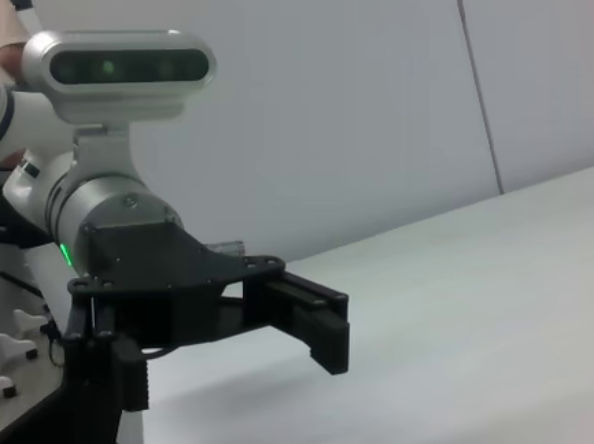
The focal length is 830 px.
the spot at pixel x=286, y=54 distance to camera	82.7 cm
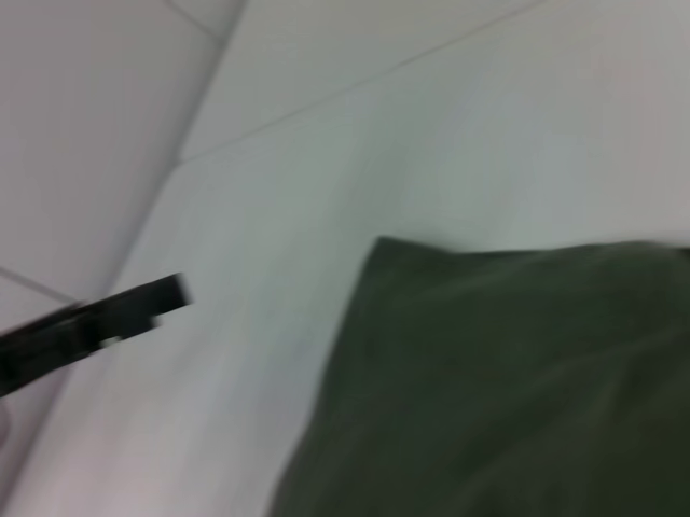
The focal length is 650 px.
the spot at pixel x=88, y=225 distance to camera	79.2 cm
